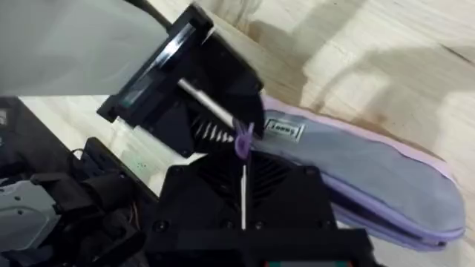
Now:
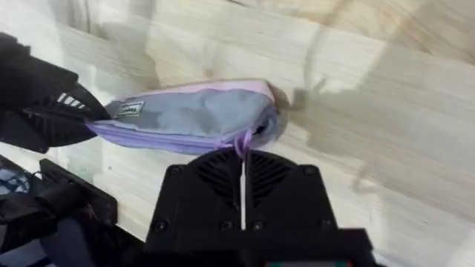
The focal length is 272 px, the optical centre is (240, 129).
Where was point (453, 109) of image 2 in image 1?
out of view
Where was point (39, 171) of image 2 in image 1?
[82, 150]
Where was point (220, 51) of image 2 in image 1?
[409, 101]
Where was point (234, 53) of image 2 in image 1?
[428, 110]
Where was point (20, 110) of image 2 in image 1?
[192, 102]
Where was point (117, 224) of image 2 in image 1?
hidden
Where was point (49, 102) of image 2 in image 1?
[225, 104]
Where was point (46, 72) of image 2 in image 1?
[247, 69]
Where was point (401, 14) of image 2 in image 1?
out of view
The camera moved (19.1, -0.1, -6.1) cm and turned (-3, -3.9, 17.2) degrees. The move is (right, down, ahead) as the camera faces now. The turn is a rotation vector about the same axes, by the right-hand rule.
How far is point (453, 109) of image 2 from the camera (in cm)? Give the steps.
Same point in image 1: out of view, so can't triangulate
Depth by eye ~ 24.1 cm
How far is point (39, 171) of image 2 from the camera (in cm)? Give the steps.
Same point in image 1: (82, 150)
Lens distortion: small
Corrected for the turn = (82, 150) rotated by (3, 3.9, -17.2) degrees = (117, 177)
Disparity in x = 117 - 39 = 78 px
Pixels from centre = 117 - 240 = -123 px
Depth = (focal length * move right - pixels from centre * move ahead) / disparity = (272 * 19.1 - (-123) * (-6.1)) / 78 = (5195.2 - 750.3) / 78 = 4444.9 / 78 = 57.0 cm
